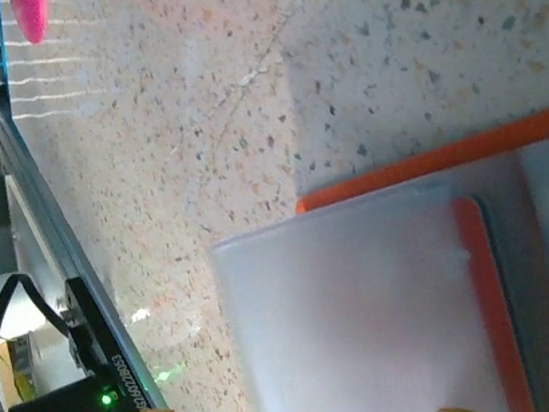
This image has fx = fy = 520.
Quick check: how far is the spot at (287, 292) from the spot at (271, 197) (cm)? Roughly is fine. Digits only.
3
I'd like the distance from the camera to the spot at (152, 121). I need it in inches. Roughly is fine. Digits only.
8
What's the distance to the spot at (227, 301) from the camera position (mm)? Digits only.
189
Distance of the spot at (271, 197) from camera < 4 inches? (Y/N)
N
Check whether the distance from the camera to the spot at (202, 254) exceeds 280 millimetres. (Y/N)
N
